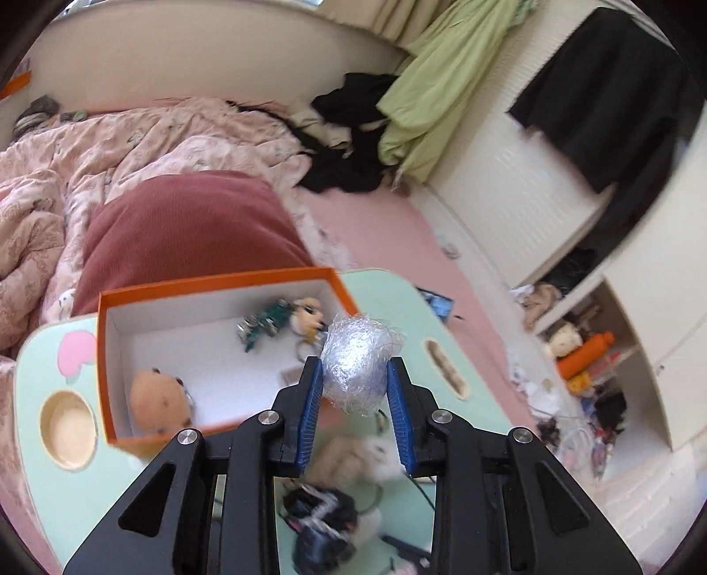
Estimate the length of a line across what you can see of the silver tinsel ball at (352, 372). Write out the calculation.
Real span ≈ 4.6 cm
Edges: (340, 408), (371, 318)
Span in the image = √((371 - 340)² + (408 - 318)²) = 95 px
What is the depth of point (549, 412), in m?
0.622
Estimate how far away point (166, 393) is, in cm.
16.9
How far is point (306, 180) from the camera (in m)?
0.747
